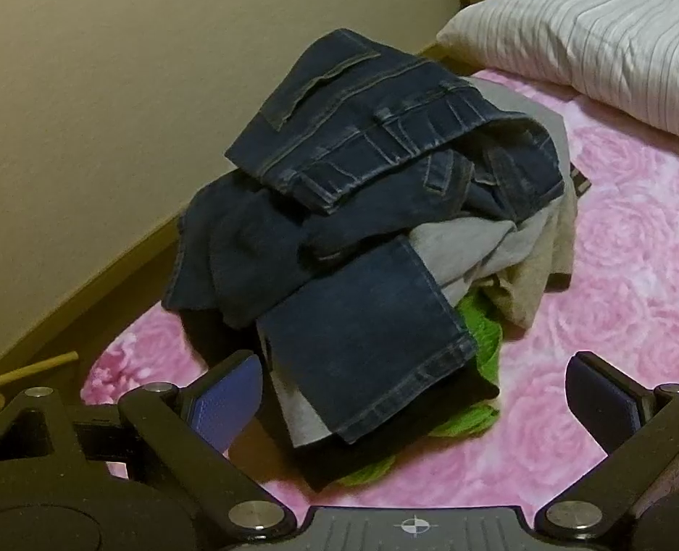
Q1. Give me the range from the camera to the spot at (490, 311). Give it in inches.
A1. 20.9

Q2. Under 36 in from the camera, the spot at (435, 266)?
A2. Yes.

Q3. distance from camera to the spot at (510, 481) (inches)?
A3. 17.0

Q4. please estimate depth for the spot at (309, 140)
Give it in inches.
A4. 17.7

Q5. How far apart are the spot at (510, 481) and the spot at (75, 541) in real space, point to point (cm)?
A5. 44.6

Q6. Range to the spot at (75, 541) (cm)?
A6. 5.1

